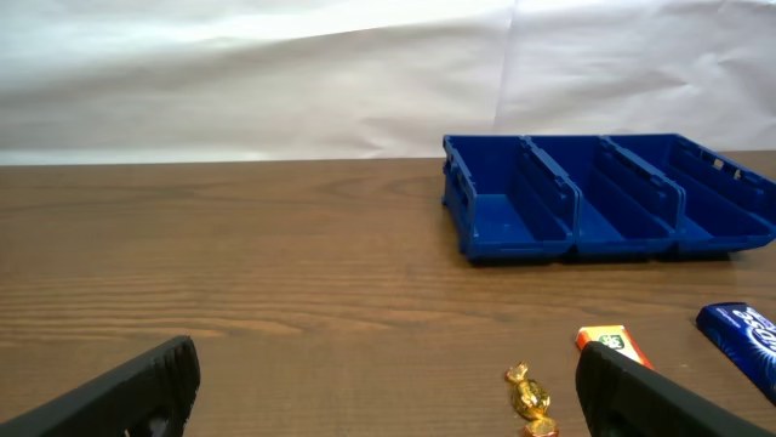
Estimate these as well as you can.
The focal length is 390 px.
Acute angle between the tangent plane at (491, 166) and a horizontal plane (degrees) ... 90
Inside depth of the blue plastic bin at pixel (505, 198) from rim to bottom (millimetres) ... 80
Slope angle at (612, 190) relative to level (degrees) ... 88
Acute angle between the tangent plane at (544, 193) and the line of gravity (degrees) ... 0
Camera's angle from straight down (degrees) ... 58
